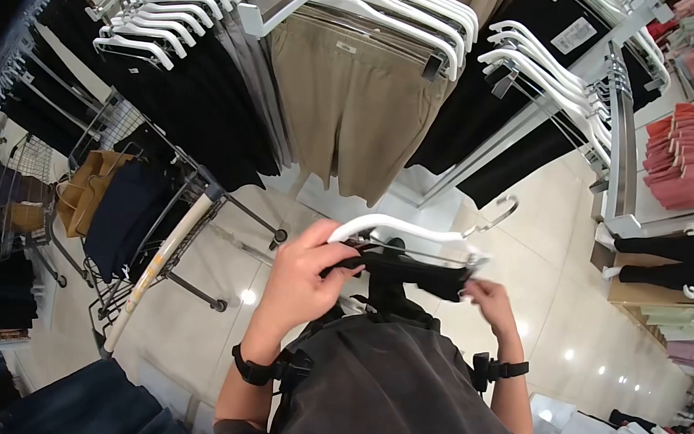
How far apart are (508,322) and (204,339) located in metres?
1.313

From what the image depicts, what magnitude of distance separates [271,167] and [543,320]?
6.050 feet

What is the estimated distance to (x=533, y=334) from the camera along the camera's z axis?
55.13 inches

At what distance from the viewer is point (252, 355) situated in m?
0.284

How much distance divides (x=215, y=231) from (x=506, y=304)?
1450 mm

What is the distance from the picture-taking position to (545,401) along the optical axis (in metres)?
1.376

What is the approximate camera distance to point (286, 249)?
276 millimetres

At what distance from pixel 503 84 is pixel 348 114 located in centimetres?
32.0

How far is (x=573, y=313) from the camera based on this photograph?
148.4cm

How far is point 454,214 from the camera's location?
1.534m

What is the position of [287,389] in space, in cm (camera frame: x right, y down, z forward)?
(-8.7, 23.0, 32.2)

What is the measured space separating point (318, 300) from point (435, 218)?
4.345ft

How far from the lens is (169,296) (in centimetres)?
110.5

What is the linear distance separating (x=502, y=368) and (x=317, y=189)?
48.34 inches

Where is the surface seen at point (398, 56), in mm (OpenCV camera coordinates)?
(71, -249, 373)

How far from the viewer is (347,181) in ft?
3.004

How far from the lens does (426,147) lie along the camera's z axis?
42.05 inches

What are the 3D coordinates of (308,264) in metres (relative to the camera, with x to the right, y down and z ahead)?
(-0.037, 0.045, 0.265)
